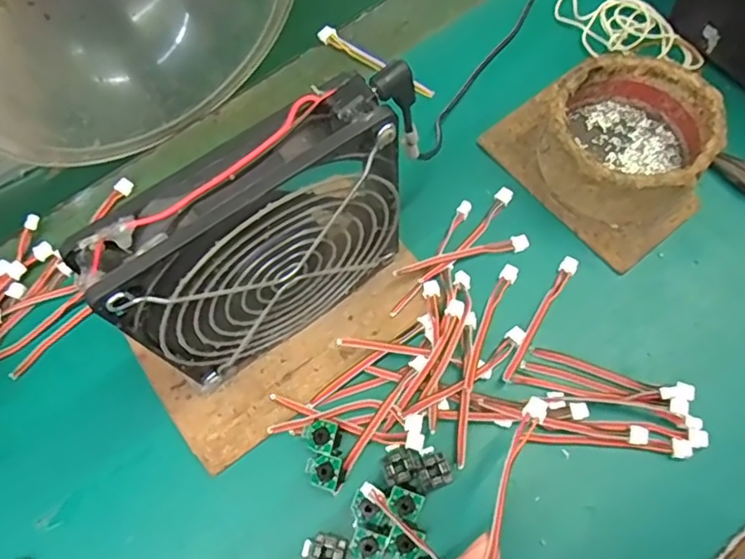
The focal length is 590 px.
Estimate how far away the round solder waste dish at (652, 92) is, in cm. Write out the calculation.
Edges: (550, 120), (726, 120)
Actual span ≈ 9.3 cm
Span in the image = 726 - 550 = 176 px
Depth = focal length * actual span / span in the image = 590 * 9.3 / 176 = 31.2 cm
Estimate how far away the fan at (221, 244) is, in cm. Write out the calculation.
Edges: (84, 299), (414, 101)
Actual span ≈ 16.2 cm
Span in the image = sqrt((414 - 84)^2 + (299 - 101)^2) = 385 px
Depth = focal length * actual span / span in the image = 590 * 16.2 / 385 = 24.8 cm
